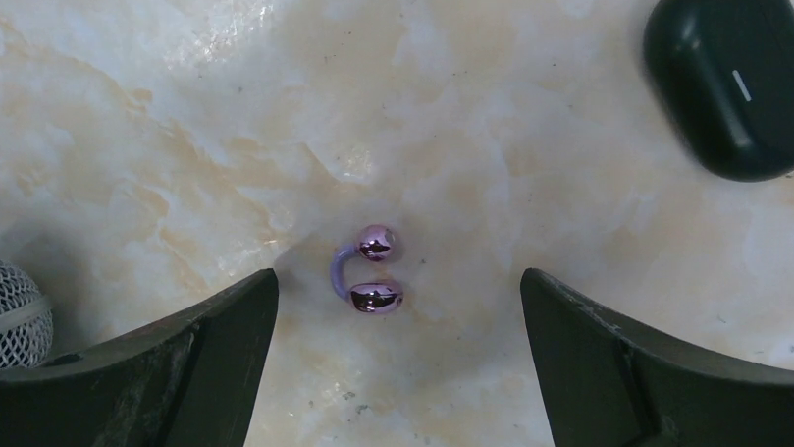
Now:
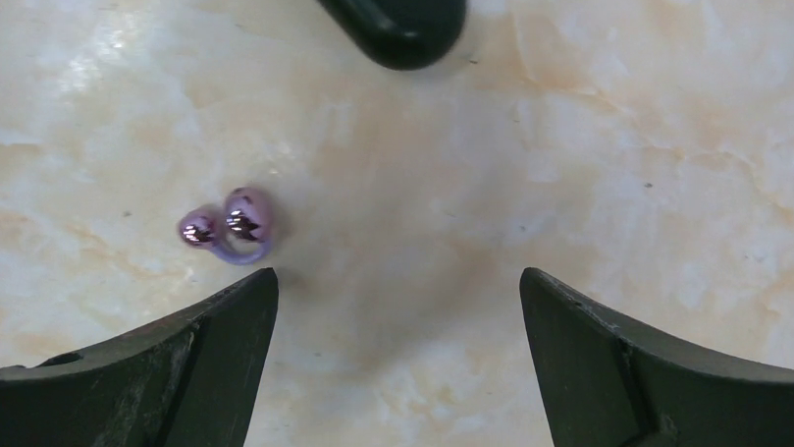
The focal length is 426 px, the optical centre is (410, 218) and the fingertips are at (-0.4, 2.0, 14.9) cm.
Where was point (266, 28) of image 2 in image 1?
[594, 113]
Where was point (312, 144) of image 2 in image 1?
[609, 229]
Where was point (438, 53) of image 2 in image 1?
[777, 173]
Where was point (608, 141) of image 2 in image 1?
out of view
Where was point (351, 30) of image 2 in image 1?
[687, 133]
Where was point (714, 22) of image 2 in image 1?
out of view
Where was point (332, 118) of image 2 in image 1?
[634, 207]
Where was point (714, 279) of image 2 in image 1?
out of view
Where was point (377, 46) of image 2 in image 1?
[711, 153]
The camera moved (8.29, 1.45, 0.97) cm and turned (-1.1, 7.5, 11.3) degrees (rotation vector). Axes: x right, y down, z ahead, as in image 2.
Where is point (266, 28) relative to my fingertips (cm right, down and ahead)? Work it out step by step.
In image 1: (594, 113)
Lens distortion: small
With the camera's turn undone = (594, 113) rotated by (1.1, -7.5, -11.3) degrees = (509, 82)
Disparity in x = 509 - 266 = 243 px
Pixels from centre = 509 - 410 = 99 px
Depth = (focal length · move right - pixels from centre · move ahead) / disparity = (426 · 8.29 - 99 · 0.97) / 243 = (3531.54 - 96.03) / 243 = 3435.51 / 243 = 14.1 cm
Right of the camera = (x - centre x) · depth / focal length = (266 - 410) · 14.1 / 426 = -4.8 cm
Down from the camera = (y - centre y) · depth / focal length = (28 - 218) · 14.1 / 426 = -6.3 cm
From the fingertips = (right, down, depth) - fingertips = (-4.8, -6.3, 14.1) - (-0.4, 2.0, 14.9) = (-4.4, -8.3, -0.8) cm
Would the fingertips close on that exact spot? no
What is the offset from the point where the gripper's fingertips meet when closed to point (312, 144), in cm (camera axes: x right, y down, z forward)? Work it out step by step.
In image 1: (609, 229)
Lens distortion: small
With the camera's turn undone = (609, 229) rotated by (1.1, -7.5, -11.3) degrees = (543, 189)
Disparity in x = 543 - 312 = 231 px
Pixels from centre = 543 - 410 = 133 px
Depth = (focal length · move right - pixels from centre · move ahead) / disparity = (426 · 8.29 - 133 · 0.97) / 231 = (3531.54 - 129.01) / 231 = 3402.53 / 231 = 14.7 cm
Right of the camera = (x - centre x) · depth / focal length = (312 - 410) · 14.7 / 426 = -3.4 cm
Down from the camera = (y - centre y) · depth / focal length = (144 - 218) · 14.7 / 426 = -2.6 cm
From the fingertips = (right, down, depth) - fingertips = (-3.4, -2.6, 14.7) - (-0.4, 2.0, 14.9) = (-3.0, -4.6, -0.2) cm
Would the fingertips close on that exact spot? no
